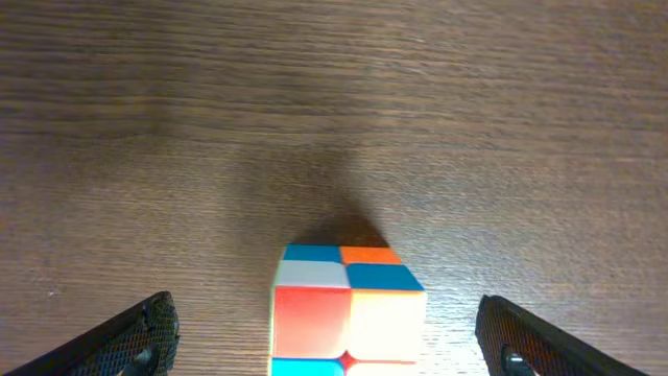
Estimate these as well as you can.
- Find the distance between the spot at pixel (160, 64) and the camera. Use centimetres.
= 14.7
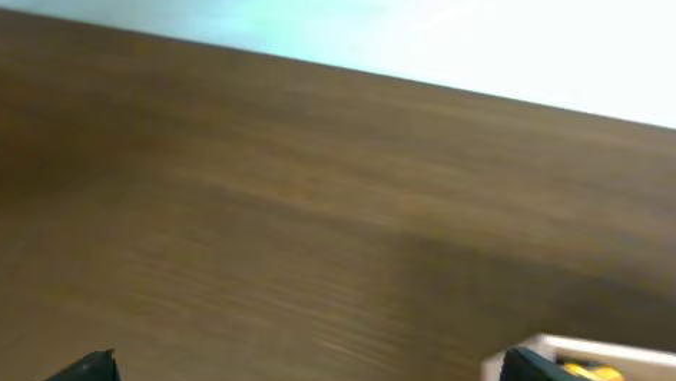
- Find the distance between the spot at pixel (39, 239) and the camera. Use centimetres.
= 37.3
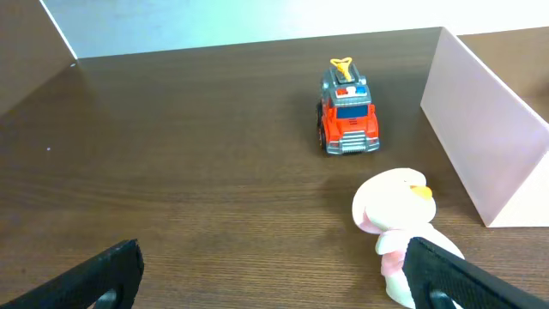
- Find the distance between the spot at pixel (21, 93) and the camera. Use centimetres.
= 54.0
